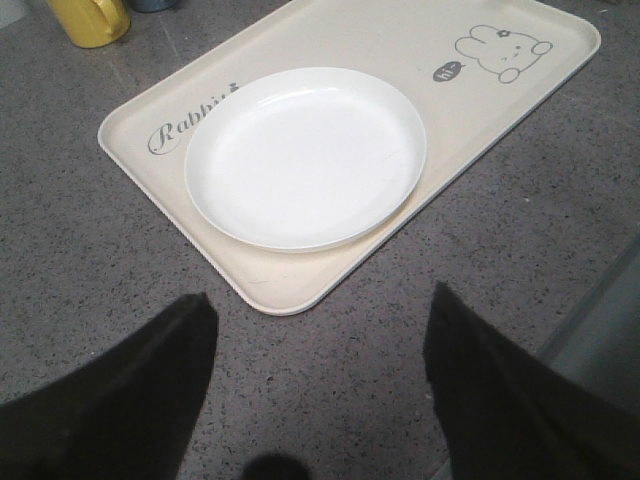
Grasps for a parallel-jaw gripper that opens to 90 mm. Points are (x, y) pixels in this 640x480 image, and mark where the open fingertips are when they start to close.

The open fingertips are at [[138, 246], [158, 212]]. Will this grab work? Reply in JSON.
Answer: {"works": false, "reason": "misses"}

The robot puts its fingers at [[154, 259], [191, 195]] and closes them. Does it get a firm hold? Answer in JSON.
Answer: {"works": false, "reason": "finger_hits_object"}

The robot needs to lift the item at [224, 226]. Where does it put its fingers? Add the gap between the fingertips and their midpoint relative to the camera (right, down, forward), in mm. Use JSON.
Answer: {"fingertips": [[230, 275], [260, 207]], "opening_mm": 57, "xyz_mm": [-52, 16, 342]}

